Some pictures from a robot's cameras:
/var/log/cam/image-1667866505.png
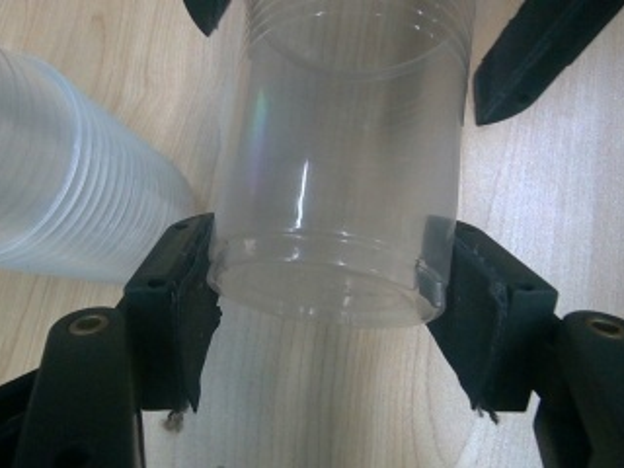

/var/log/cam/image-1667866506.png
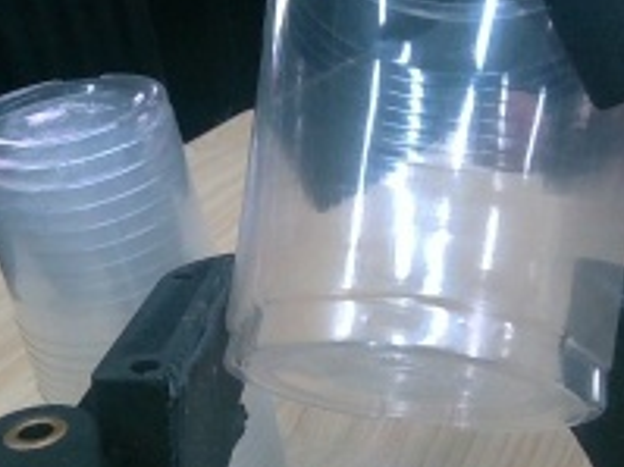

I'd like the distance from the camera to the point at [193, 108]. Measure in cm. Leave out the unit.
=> 169.7
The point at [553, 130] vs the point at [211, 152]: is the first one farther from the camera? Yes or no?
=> no
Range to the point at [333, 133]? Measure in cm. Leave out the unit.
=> 8.3
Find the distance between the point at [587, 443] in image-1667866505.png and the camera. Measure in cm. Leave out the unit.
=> 6.5
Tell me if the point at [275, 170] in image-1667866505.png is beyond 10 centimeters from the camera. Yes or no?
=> no
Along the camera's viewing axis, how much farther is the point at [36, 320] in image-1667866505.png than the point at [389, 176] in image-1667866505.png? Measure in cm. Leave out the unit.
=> 13.3
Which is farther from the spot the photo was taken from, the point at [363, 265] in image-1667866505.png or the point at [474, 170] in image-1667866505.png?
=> point at [474, 170] in image-1667866505.png
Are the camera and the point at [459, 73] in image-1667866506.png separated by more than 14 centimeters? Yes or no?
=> no
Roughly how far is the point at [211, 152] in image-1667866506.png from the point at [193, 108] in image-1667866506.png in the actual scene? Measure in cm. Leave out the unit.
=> 111.5
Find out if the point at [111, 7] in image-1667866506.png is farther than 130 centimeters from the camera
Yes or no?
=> yes
